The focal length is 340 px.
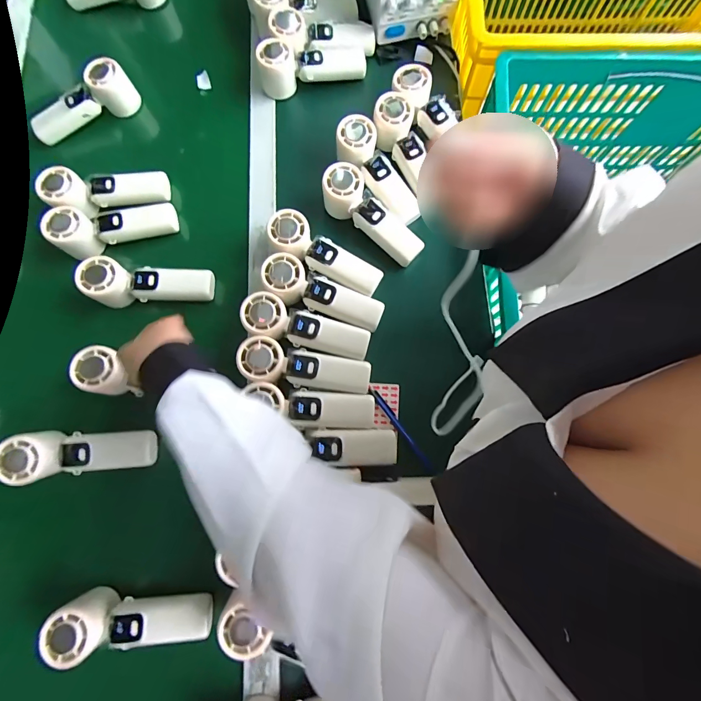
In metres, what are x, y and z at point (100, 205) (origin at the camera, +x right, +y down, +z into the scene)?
(-0.368, -0.214, 0.504)

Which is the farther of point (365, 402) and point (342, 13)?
point (342, 13)

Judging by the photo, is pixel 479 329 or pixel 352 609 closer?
pixel 352 609

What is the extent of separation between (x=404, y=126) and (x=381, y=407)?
399 millimetres

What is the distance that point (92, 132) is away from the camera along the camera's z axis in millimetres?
569

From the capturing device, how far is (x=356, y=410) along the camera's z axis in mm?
436

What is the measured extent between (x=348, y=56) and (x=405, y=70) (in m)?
0.103

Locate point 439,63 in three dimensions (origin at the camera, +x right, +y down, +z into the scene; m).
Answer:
(0.145, -0.465, 0.555)

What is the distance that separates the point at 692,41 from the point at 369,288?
56.8 cm

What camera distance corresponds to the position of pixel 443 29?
560mm

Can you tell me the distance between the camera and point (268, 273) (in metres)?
0.441

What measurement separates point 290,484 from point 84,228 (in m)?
0.482

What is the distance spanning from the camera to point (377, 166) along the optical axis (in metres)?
0.487

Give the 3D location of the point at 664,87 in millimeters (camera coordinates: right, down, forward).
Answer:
(485, -405, 529)

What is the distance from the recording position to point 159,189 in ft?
1.695

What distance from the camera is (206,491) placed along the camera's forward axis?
0.747 ft

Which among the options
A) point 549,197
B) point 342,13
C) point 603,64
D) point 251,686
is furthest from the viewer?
point 342,13

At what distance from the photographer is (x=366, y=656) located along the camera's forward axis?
0.554 ft

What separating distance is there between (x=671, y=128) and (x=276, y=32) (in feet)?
2.243

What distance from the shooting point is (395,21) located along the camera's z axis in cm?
53.0

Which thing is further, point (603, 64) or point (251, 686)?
point (603, 64)

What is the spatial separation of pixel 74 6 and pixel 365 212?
0.666m

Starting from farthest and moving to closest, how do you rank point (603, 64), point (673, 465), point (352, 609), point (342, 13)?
point (342, 13), point (603, 64), point (352, 609), point (673, 465)
